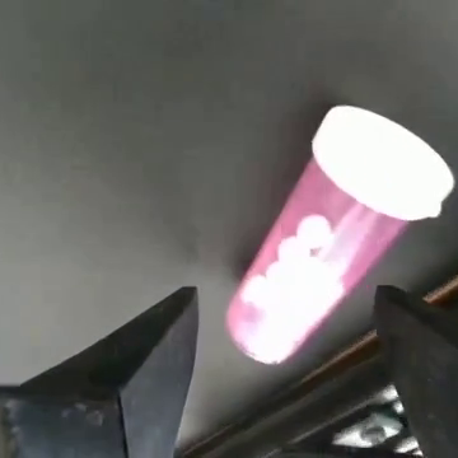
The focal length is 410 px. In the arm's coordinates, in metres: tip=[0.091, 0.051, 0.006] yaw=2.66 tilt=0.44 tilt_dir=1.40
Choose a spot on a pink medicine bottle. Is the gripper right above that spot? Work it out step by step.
Pink medicine bottle: at (311, 247)
Going straight down, the gripper lands at: (285, 301)
Gap right in the picture: about 0.005 m
Gap up in the picture: about 0.018 m
Picture right, in the arm's axes = (cos(yaw), sin(yaw)) = (cos(2.66), sin(2.66)) = (-0.886, 0.463)
Picture up, in the arm's axes = (-sin(yaw), cos(yaw)) = (-0.463, -0.886)
Move = gap right * picture right + gap up * picture up = 0.005 * (-0.886, 0.463) + 0.018 * (-0.463, -0.886) = (-0.013, -0.014) m
Goal = tip + move = (0.091, 0.051) + (-0.013, -0.014) = (0.078, 0.037) m
Distance to move = sqrt((-0.013)^2 + (-0.014)^2) = 0.019 m
Lined up (within 0.02 m)? 0.019 < 0.02, so yes
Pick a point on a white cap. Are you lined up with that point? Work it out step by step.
White cap: at (364, 164)
Going straight down, the gripper lands at: (285, 301)
Gap right in the picture: about 0.016 m
Gap up in the picture: about 0.039 m
Picture right, in the arm's axes = (cos(yaw), sin(yaw)) = (cos(2.66), sin(2.66)) = (-0.886, 0.463)
Picture up, in the arm's axes = (-sin(yaw), cos(yaw)) = (-0.463, -0.886)
Move = gap right * picture right + gap up * picture up = 0.016 * (-0.886, 0.463) + 0.039 * (-0.463, -0.886) = (-0.032, -0.027) m
Goal = tip + move = (0.091, 0.051) + (-0.032, -0.027) = (0.059, 0.024) m
Distance to move = sqrt((-0.032)^2 + (-0.027)^2) = 0.042 m
Lined up (within 0.02 m)? 0.042 >= 0.02, so no
